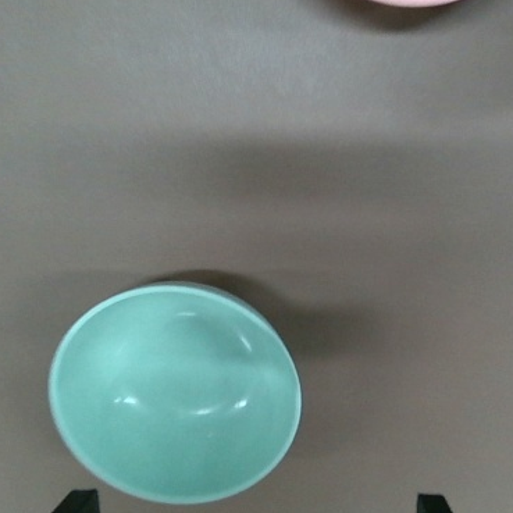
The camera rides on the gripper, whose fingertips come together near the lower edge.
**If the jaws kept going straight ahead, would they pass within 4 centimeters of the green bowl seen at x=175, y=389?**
no

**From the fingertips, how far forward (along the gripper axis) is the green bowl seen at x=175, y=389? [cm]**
Roughly 17.3 centimeters ahead of the tips.

